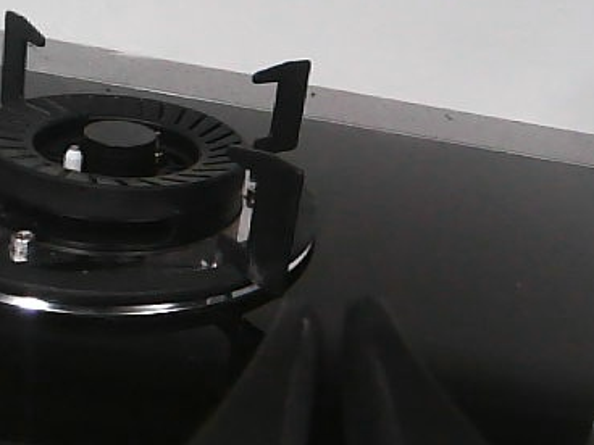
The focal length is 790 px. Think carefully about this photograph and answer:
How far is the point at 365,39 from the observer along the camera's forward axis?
1.864 feet

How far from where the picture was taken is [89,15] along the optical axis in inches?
22.39

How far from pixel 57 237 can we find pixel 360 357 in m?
0.213

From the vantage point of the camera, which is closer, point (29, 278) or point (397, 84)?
point (29, 278)

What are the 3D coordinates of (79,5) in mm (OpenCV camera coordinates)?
(-156, -155, 566)

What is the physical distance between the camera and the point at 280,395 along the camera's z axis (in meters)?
0.088

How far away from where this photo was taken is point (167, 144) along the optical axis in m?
0.348

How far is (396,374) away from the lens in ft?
0.304

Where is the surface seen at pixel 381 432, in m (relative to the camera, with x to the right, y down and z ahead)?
(0.008, 0.021, 0.082)

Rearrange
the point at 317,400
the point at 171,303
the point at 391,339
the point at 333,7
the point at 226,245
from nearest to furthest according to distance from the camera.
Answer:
the point at 391,339, the point at 317,400, the point at 171,303, the point at 226,245, the point at 333,7

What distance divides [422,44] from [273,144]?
0.223 metres

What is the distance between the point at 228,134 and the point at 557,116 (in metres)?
0.333

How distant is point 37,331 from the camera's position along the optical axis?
262mm

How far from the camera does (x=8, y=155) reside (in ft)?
0.977

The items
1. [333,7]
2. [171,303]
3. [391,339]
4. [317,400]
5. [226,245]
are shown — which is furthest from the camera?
[333,7]

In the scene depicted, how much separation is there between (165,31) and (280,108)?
0.717 ft

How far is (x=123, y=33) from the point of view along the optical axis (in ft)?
1.881

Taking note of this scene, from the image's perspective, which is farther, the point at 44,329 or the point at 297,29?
the point at 297,29

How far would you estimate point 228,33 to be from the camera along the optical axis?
570 millimetres

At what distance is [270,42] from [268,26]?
1.2cm

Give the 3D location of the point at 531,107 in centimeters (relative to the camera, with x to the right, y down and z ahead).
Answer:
(17.7, -8.7, 58.8)

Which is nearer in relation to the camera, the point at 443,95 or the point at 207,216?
the point at 207,216

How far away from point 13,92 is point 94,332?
17.2cm
